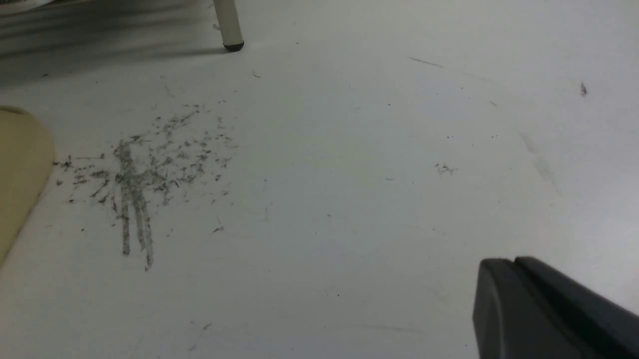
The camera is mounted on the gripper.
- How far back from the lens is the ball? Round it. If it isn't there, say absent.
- absent
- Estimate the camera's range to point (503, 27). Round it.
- about 48cm
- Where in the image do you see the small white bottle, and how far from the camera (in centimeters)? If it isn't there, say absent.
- absent
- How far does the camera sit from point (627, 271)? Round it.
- about 25cm
